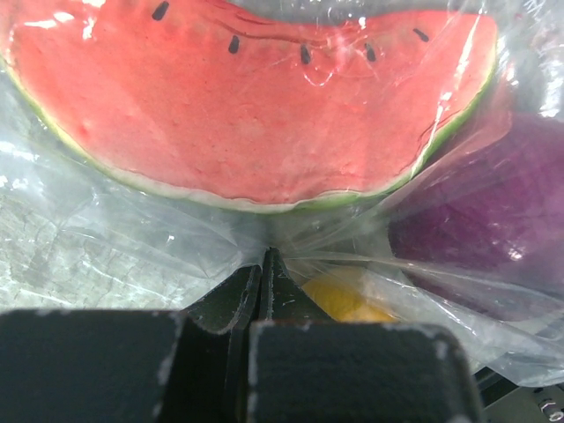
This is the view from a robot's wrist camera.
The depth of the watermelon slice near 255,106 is 11 cm.
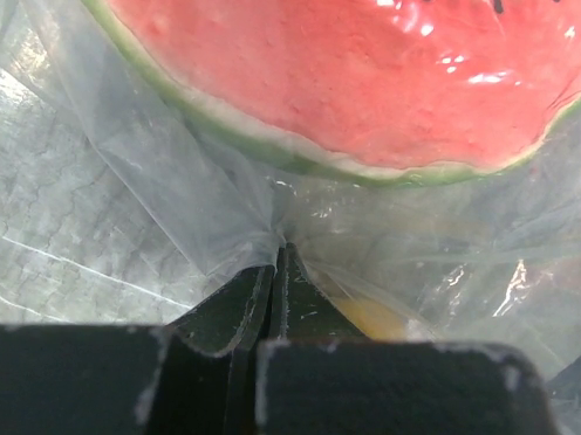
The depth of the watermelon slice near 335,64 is 12 cm.
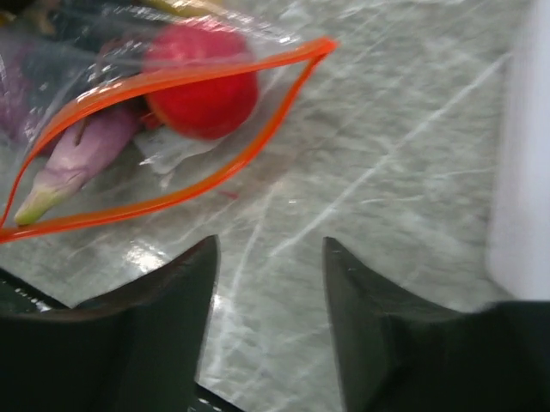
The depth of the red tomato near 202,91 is 20 cm.
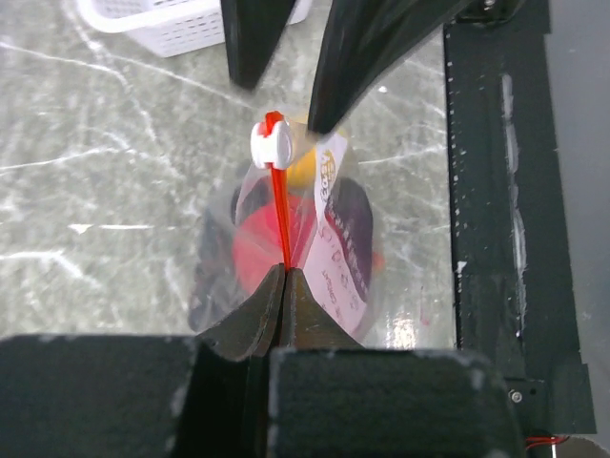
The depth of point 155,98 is 45 cm.
